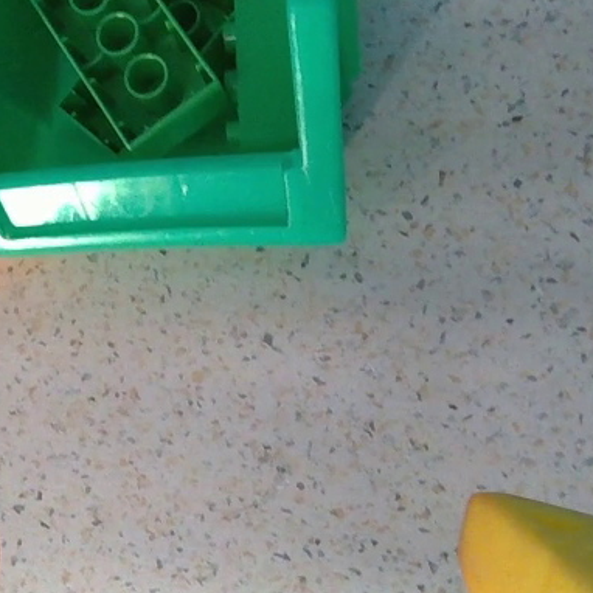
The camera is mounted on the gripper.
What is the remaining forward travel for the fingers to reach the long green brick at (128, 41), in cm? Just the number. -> 12.7
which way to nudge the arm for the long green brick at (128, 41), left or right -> left
